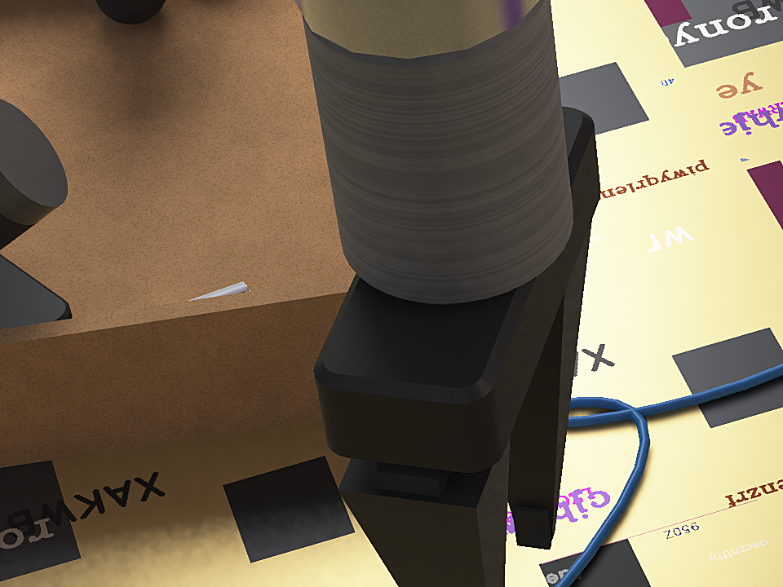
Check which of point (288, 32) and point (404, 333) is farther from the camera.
Point (288, 32)
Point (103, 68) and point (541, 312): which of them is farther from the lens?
Point (103, 68)
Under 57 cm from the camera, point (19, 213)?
No
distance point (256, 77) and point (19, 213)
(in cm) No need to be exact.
26 cm
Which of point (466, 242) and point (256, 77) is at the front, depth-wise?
Point (466, 242)
